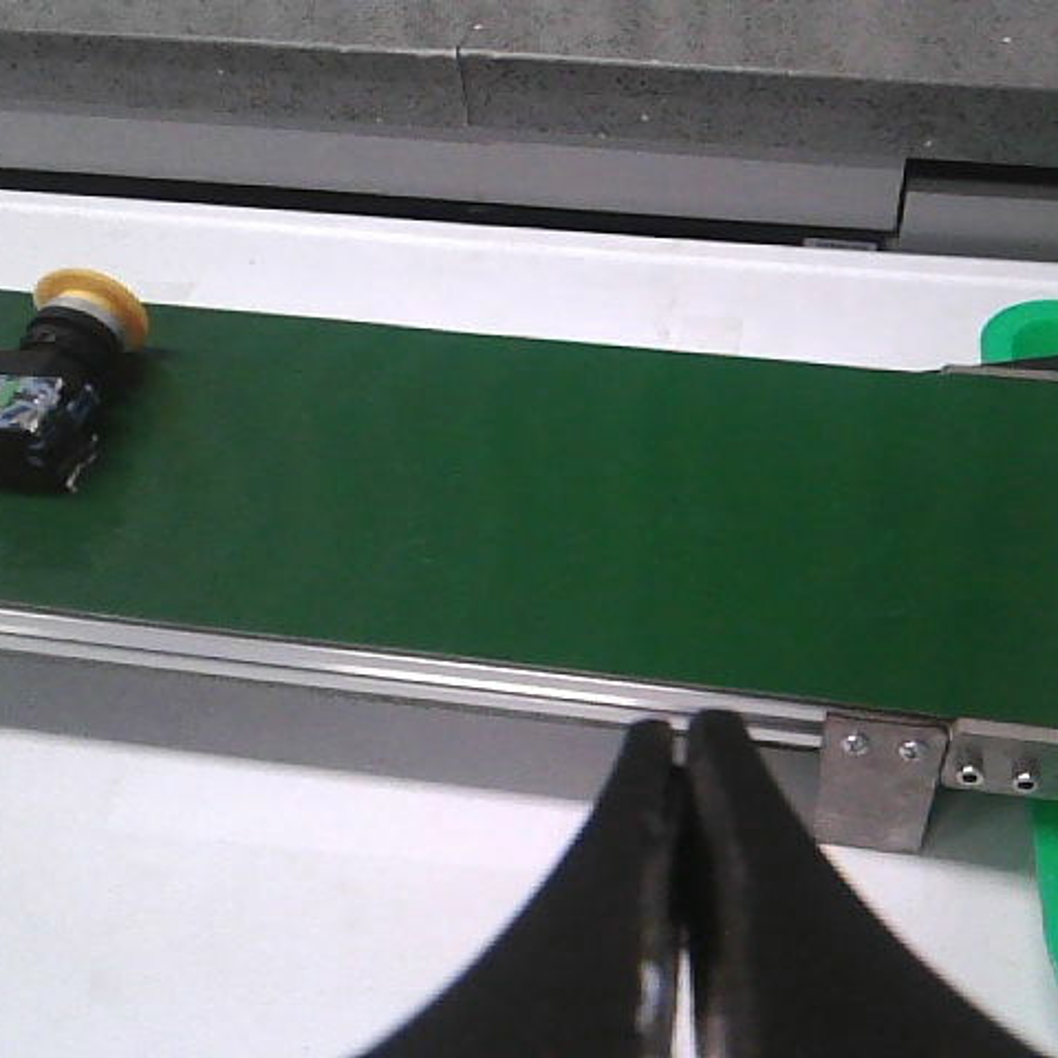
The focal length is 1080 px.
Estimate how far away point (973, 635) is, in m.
0.309
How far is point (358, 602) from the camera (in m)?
0.318
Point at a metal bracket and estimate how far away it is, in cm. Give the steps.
Pixel: (878, 772)
Endpoints: (820, 776), (934, 787)
Apparent size = √((934 - 820)² + (787 - 776)²) = 115 px
Physical size ≈ 3.2 cm
Depth = focal length × physical size / apparent size = 1080 × 3.2 / 115 = 30.1 cm
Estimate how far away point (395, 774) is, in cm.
35.6
